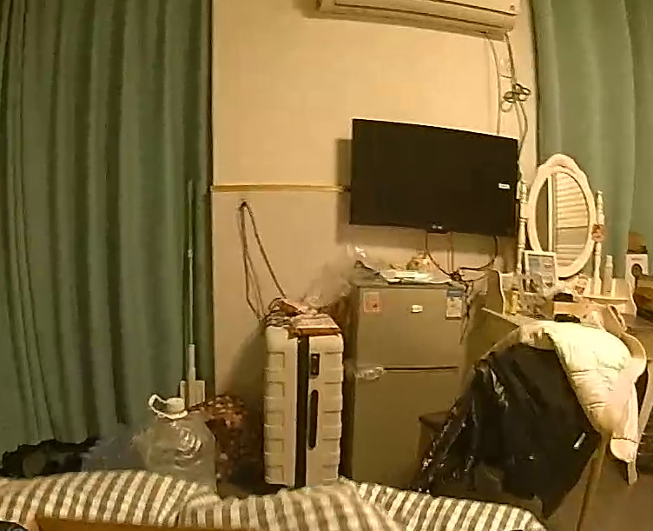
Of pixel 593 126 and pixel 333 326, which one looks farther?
pixel 593 126

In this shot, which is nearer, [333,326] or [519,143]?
[333,326]

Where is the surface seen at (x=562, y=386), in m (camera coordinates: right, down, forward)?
(0.555, 0.255, 1.142)

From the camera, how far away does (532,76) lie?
2334 mm

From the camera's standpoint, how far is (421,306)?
6.374 ft

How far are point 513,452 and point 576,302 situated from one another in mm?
1144

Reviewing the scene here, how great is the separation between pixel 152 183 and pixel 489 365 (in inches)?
63.05

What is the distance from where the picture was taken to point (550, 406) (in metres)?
1.138

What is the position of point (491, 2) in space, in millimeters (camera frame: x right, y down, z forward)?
(752, -1198, 2115)

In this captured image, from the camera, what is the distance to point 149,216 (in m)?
2.232

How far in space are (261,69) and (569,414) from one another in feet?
5.967

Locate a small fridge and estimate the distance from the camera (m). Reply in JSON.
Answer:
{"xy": [405, 368], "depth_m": 1.932}

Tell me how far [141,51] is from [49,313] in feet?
4.117

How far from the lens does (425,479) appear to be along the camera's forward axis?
126.1cm

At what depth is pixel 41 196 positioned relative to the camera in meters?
2.144

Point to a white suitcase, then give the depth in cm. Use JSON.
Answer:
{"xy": [304, 403], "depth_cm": 184.4}

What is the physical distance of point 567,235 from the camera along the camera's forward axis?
7.475 feet

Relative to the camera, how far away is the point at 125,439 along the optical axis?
182.6cm

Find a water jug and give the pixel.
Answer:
(174,443)

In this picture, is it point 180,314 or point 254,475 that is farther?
point 180,314
